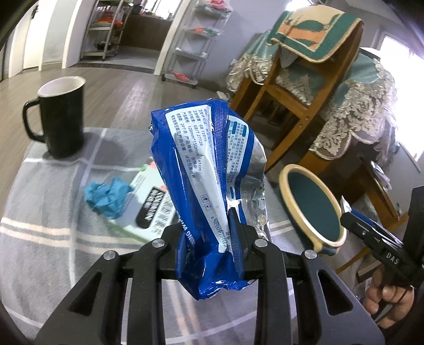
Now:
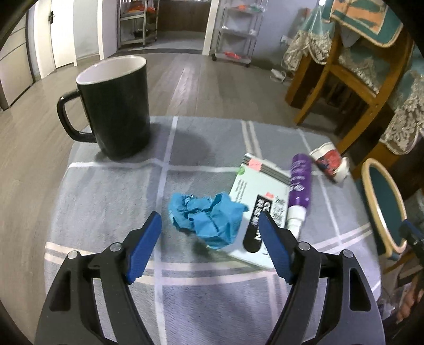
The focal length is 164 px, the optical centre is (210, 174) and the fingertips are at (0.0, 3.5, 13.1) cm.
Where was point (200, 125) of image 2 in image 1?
[123, 136]
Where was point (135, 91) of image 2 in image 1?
[74, 106]
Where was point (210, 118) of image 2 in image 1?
[133, 131]
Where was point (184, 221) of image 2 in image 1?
[90, 196]
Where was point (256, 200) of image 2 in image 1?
[151, 190]
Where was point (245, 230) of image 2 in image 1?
[138, 211]
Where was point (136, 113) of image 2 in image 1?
[74, 123]
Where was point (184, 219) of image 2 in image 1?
[90, 195]
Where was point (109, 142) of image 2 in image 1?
[54, 144]
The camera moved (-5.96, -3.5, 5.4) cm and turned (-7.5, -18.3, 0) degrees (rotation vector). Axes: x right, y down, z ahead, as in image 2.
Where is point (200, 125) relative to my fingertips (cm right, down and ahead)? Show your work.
Match in image 1: (123, 136)
Lens distortion: too large to triangulate
Estimated depth ≈ 25.2 cm
Right of the camera ≈ -1.5 cm
Down from the camera ≈ -7.7 cm
From the fingertips = (right, down, depth) − fingertips = (-1.5, -7.7, 25.2) − (0.0, 3.5, 13.1) = (-1.5, -11.2, 12.1) cm
Is that point where the fingertips would close? no
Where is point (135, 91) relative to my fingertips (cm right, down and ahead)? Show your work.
Match in image 1: (74, 106)
Lens distortion: too large to triangulate
Estimated depth ≈ 13.7 cm
Right of the camera ≈ -7.5 cm
Down from the camera ≈ -8.3 cm
From the fingertips = (right, down, depth) − fingertips = (-7.5, -8.3, 13.7) − (0.0, 3.5, 13.1) = (-7.5, -11.8, 0.6) cm
Is that point where the fingertips would close? no
